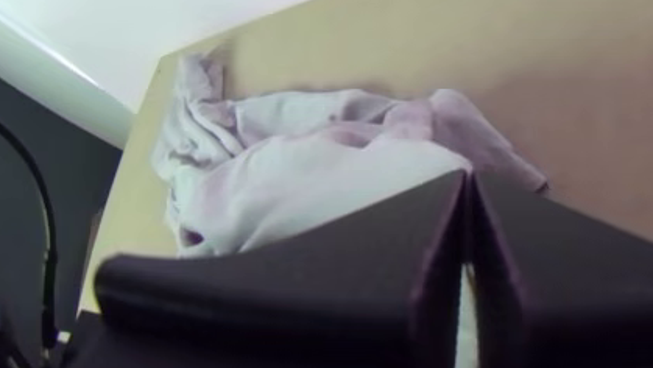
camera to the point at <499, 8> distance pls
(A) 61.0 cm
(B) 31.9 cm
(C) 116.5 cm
(B) 31.9 cm
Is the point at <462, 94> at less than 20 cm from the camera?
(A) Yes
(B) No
(B) No
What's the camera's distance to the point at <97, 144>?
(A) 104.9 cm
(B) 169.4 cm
(B) 169.4 cm
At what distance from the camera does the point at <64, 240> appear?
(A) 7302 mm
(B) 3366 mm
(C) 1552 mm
(C) 1552 mm
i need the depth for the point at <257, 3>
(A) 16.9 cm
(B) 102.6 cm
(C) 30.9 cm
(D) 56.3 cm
(D) 56.3 cm
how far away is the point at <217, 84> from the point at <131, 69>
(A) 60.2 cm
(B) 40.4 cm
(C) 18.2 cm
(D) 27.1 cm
(B) 40.4 cm
